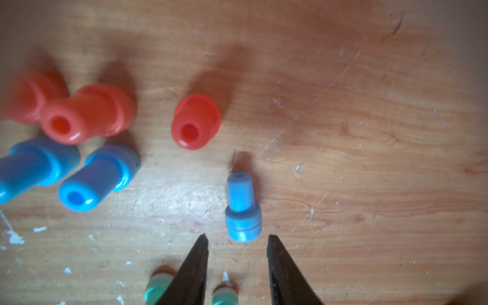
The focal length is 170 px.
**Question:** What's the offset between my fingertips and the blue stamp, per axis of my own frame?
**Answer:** 0.0 inches right / 0.1 inches up / 1.0 inches forward

